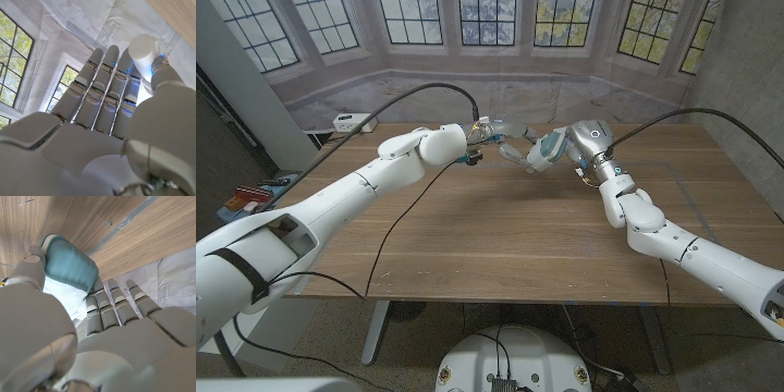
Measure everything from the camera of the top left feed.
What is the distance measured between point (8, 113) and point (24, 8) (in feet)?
1.231

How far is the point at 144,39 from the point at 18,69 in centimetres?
47.4

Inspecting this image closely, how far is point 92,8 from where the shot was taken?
37.8cm

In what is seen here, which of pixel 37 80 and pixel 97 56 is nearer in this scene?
pixel 97 56

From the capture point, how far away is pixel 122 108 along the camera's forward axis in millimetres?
118

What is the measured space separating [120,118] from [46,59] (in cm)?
40.3

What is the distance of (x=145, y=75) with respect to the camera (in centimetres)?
12.3

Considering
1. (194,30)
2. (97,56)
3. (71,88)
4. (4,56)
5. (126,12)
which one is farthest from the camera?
(4,56)

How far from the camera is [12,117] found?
1.803ft

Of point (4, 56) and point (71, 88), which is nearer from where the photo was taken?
point (71, 88)

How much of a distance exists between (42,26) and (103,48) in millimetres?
194

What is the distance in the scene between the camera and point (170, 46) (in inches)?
17.46

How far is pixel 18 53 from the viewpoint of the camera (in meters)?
0.429

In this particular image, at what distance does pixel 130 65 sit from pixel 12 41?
0.437 m

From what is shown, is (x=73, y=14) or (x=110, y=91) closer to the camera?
(x=110, y=91)

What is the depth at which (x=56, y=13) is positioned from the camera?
1.239 feet

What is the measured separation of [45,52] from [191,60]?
1.835 feet

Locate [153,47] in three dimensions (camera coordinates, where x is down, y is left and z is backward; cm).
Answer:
(-3.9, -4.7, -9.9)

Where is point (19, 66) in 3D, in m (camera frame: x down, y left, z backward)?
(-0.101, 0.270, -0.448)

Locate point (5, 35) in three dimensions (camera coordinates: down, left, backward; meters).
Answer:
(-0.178, 0.283, -0.406)

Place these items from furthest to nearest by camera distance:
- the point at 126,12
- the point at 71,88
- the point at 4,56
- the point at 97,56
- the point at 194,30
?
1. the point at 4,56
2. the point at 126,12
3. the point at 194,30
4. the point at 97,56
5. the point at 71,88

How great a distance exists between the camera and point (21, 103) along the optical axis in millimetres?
510

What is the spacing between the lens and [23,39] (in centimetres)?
41.0
